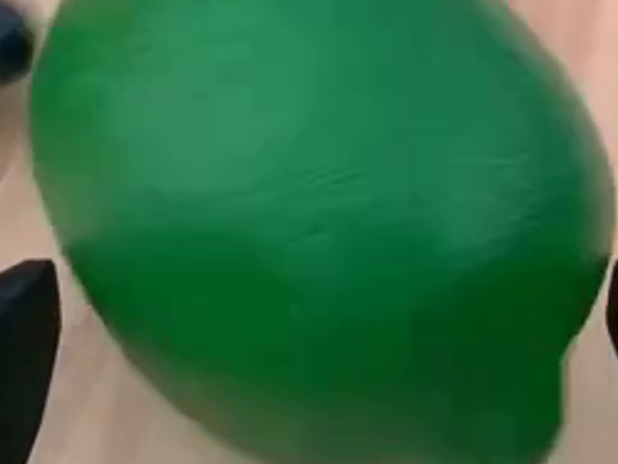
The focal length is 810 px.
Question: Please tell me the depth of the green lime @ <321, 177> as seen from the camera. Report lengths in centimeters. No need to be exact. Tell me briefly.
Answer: It's about 8 centimetres away.

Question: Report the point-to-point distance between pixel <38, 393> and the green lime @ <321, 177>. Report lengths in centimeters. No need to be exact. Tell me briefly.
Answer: Roughly 5 centimetres in a straight line.

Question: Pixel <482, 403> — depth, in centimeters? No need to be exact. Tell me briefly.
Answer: Pixel <482, 403> sits about 9 centimetres away.

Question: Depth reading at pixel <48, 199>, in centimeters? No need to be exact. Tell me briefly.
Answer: The camera is 10 centimetres from pixel <48, 199>.

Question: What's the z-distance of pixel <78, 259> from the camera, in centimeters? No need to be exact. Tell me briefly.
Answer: Looks like 9 centimetres.

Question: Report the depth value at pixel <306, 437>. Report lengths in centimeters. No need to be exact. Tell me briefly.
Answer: I'd say 9 centimetres.

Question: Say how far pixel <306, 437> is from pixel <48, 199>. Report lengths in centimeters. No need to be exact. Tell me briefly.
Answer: 4 centimetres or so.

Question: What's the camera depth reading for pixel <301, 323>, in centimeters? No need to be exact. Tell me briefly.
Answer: Estimated at 8 centimetres.

